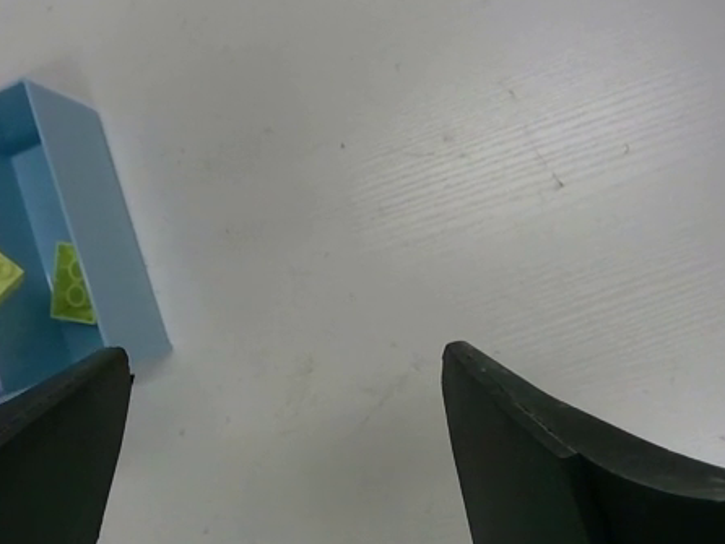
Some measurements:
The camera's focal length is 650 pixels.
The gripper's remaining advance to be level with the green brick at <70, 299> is 160 millimeters.
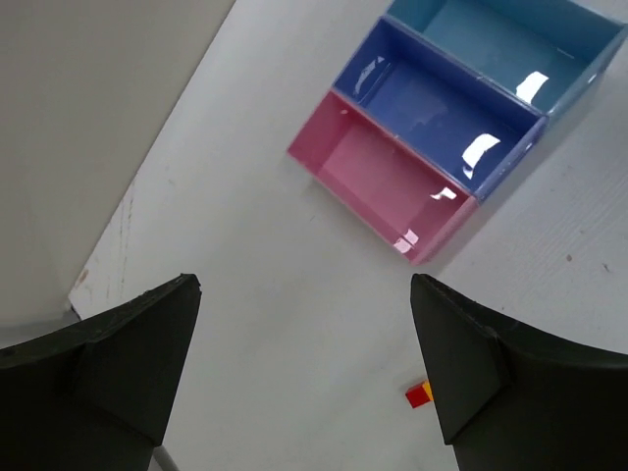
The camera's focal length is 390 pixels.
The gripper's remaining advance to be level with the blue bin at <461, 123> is 237 millimeters.
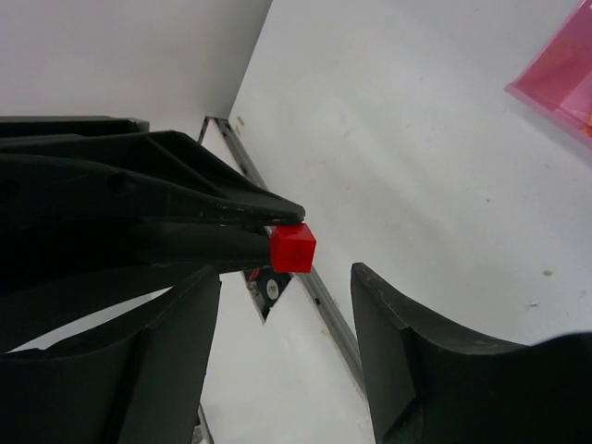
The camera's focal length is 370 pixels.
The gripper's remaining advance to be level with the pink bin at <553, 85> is 139 millimeters.
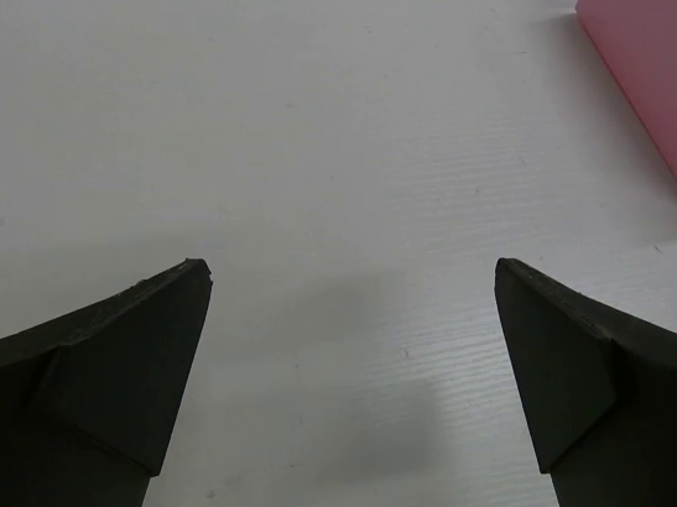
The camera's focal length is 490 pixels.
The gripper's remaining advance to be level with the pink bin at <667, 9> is 158 millimeters.
